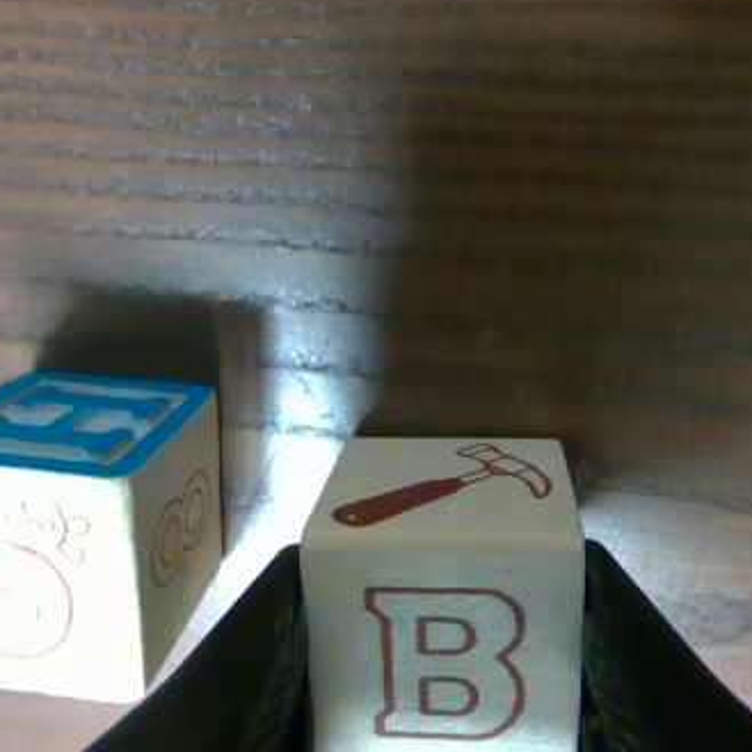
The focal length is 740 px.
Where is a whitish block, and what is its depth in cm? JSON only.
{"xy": [442, 538], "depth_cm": 8.1}
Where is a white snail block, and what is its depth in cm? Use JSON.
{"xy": [56, 488], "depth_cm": 8.3}
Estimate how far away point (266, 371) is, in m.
0.107
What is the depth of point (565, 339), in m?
0.102
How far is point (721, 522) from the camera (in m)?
0.107
